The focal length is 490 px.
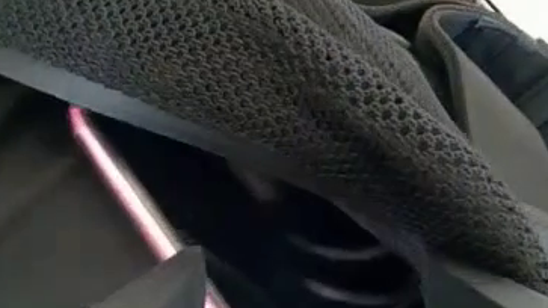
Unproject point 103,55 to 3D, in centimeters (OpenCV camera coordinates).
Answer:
(-3.3, -1.9, 9.5)

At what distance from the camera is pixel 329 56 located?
8.8 centimetres

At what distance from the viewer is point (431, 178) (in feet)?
0.28

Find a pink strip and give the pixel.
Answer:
(139, 210)

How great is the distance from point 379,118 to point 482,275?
34mm

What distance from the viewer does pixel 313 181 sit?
0.304 feet

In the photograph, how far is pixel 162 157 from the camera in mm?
137

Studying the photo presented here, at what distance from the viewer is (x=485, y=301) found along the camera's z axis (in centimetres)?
7.8

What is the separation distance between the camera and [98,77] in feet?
0.32

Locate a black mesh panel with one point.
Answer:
(289, 53)

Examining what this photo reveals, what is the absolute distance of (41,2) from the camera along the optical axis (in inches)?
3.82

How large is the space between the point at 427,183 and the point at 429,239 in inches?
0.47

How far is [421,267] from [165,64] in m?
0.06

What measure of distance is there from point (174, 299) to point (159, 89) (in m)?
0.04

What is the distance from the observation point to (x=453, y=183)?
8.3 cm

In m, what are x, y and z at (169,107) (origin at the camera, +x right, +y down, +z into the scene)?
(-0.020, -0.009, 0.094)
